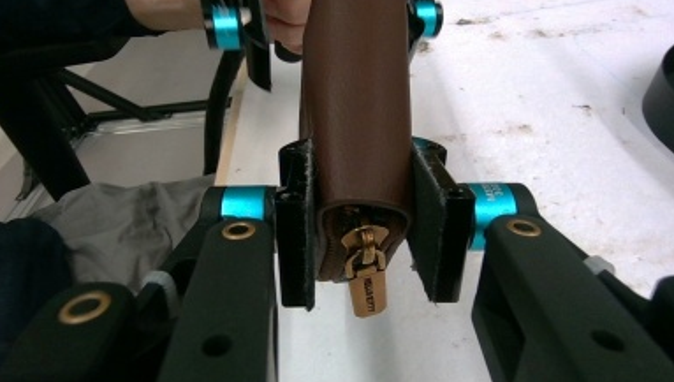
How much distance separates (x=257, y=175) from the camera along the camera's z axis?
0.266m

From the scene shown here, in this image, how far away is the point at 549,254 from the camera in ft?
0.220

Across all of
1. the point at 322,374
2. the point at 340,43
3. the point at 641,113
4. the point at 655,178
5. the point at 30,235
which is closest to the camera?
the point at 340,43

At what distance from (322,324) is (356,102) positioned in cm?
12.0

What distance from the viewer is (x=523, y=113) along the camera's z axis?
277mm

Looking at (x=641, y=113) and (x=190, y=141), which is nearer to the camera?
(x=641, y=113)

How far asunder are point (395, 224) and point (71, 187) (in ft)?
1.666

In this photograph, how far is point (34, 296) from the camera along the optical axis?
0.265 metres

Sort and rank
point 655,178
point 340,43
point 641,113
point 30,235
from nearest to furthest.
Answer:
point 340,43, point 655,178, point 641,113, point 30,235

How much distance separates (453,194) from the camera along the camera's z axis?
0.082 m

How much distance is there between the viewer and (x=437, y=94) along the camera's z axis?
0.306 m

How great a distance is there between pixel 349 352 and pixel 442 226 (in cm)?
11.2

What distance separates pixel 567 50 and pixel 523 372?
0.351 metres

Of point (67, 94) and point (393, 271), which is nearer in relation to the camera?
point (393, 271)

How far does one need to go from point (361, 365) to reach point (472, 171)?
138 mm

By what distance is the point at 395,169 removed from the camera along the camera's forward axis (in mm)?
99

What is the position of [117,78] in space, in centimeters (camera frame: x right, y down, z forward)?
(-109.4, -56.0, 186.8)

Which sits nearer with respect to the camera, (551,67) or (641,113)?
(641,113)

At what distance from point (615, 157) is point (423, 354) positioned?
17.6 centimetres

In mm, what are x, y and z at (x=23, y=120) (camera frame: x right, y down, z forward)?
(-339, -76, 404)

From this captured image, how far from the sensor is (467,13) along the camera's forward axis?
40.4 cm

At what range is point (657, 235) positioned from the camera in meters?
0.196

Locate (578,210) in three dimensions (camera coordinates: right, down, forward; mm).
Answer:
(133, 11, 212)
